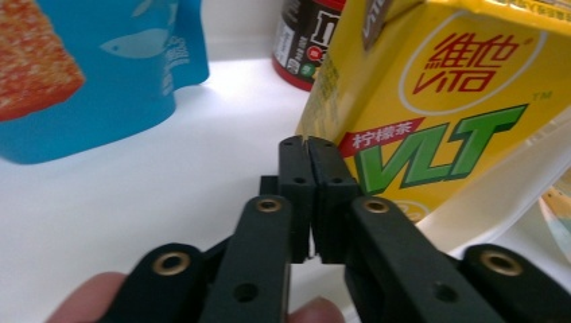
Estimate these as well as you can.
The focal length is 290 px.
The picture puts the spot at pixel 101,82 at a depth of 4.8 inches.
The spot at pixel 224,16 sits 8.2 inches from the camera.
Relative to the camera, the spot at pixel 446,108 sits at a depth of 3.7 inches.
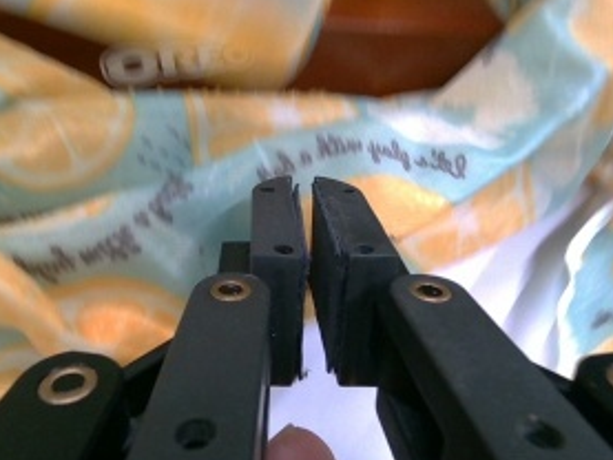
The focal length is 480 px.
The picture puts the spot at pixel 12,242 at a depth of 3.5 inches.
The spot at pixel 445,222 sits 5.2 inches from the camera.
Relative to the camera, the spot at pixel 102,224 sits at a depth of 3.7 inches.
